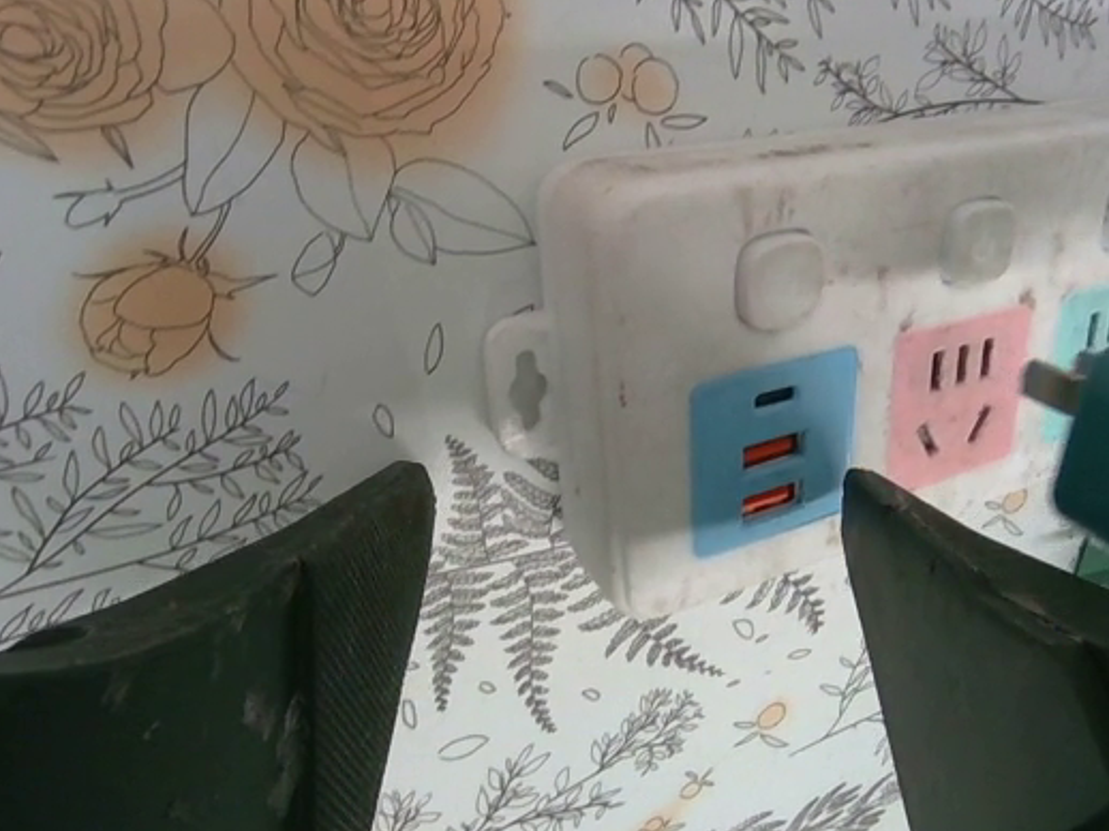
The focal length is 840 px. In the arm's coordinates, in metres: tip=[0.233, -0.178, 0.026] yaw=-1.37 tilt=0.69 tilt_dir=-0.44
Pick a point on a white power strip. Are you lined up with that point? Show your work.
White power strip: at (806, 268)
Where the gripper would land if it went straight down: (632, 482)
Gap right in the image ~ 0.025 m
Gap up in the image ~ 0.038 m
Image right, in the arm's axes = (cos(yaw), sin(yaw)) = (cos(-1.37), sin(-1.37)) = (0.199, -0.980)
Image up, in the arm's axes = (-sin(yaw), cos(yaw)) = (0.980, 0.199)
Move = gap right * image right + gap up * image up = 0.025 * (0.199, -0.980) + 0.038 * (0.980, 0.199) = (0.042, -0.017) m
New position = tip + move = (0.233, -0.178) + (0.042, -0.017) = (0.275, -0.195) m
Length of the move = sqrt(0.042**2 + (-0.017)**2) = 0.045 m
Lined up (within 0.02 m)? 0.045 >= 0.02, so no
